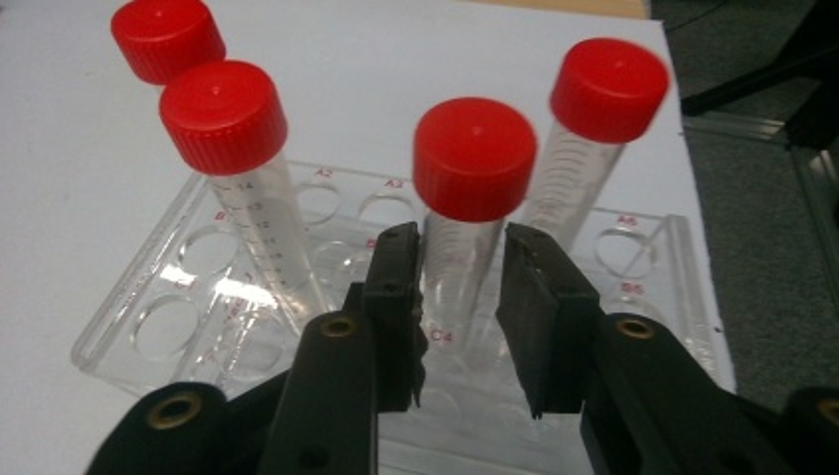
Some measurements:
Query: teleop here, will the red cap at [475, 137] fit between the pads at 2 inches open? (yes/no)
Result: yes
